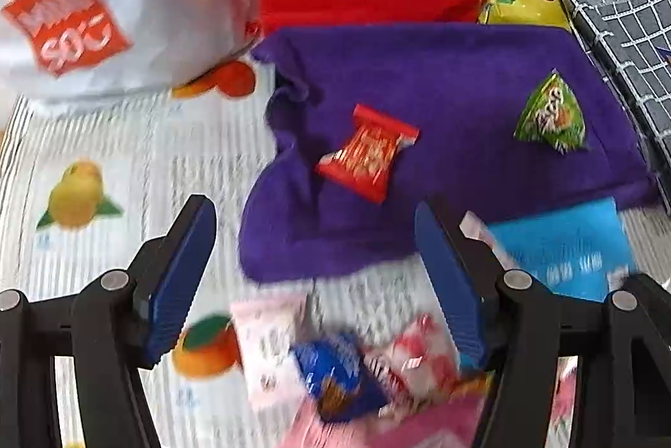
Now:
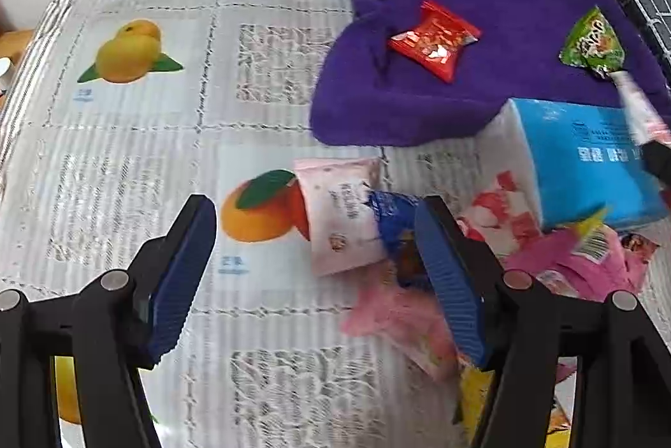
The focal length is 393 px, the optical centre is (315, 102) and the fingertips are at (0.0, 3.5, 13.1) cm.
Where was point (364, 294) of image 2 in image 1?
[296, 424]
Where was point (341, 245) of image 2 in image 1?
[271, 384]
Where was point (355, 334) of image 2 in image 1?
out of view
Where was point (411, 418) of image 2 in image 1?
out of view
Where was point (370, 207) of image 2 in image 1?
[293, 355]
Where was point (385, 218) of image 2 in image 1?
[306, 365]
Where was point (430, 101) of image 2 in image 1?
[362, 226]
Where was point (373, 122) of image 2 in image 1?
[303, 255]
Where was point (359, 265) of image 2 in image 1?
[289, 402]
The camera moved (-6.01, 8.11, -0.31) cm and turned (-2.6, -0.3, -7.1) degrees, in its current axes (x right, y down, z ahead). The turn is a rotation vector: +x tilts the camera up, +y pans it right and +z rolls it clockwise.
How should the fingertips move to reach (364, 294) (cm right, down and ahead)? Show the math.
In image 1: (296, 424)
Lens distortion: too large to triangulate
Depth ≈ 18.7 cm
Right of the camera ≈ 2.6 cm
Down from the camera ≈ 10.0 cm
From the fingertips = (right, down, depth) − fingertips = (2.6, 10.0, 18.7) − (0.0, 3.5, 13.1) = (2.6, 6.5, 5.6) cm
Would the fingertips close on that exact spot? no
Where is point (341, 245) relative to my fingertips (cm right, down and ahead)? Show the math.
In image 1: (271, 384)
Lens distortion: too large to triangulate
Depth ≈ 20.3 cm
Right of the camera ≈ 1.4 cm
Down from the camera ≈ 7.8 cm
From the fingertips = (right, down, depth) − fingertips = (1.4, 7.8, 20.3) − (0.0, 3.5, 13.1) = (1.4, 4.3, 7.2) cm
Would the fingertips close on that exact spot? no
